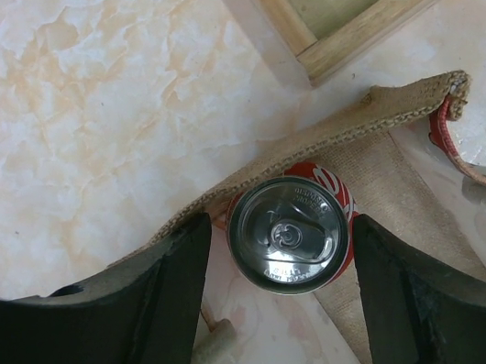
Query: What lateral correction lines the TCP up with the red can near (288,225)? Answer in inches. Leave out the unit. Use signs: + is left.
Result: -0.1
